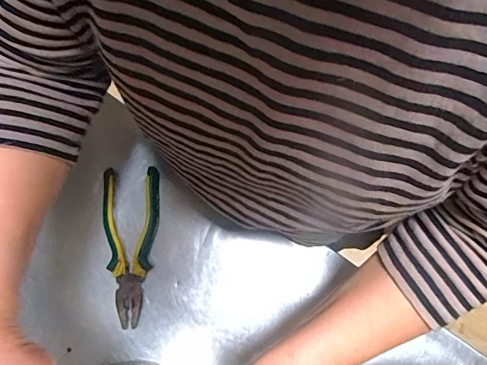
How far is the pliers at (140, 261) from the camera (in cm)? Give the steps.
Opposite edges: (151, 166), (123, 329)
Physical size parallel to the image plane ~ 20.9 cm
Size in pixels = sqrt((151 - 123)**2 + (329 - 166)**2) = 165 px
Focal length ~ 400 px
Distance from the camera = focal length * physical size / size in pixels = 400 * 20.9 / 165 = 50.7 cm
